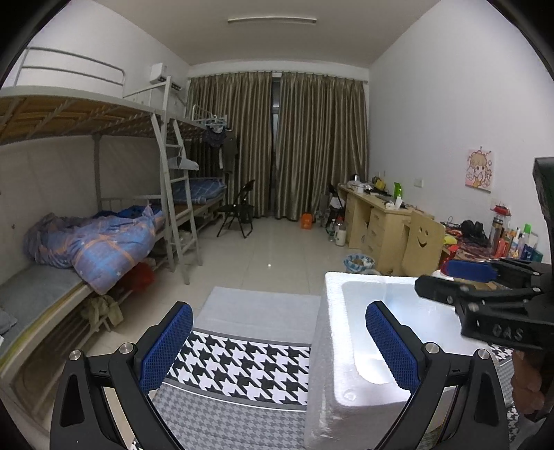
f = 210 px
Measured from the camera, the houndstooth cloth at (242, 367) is 0.3 m away.
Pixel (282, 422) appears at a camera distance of 0.2 m.
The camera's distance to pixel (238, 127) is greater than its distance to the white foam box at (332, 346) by 3.2 m.
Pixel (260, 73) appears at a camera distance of 2.9 m.
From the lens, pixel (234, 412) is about 0.2 m away.
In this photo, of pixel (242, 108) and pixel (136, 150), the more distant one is pixel (242, 108).
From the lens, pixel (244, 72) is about 2.9 m away.
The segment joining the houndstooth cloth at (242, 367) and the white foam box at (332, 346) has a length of 0.2 m.
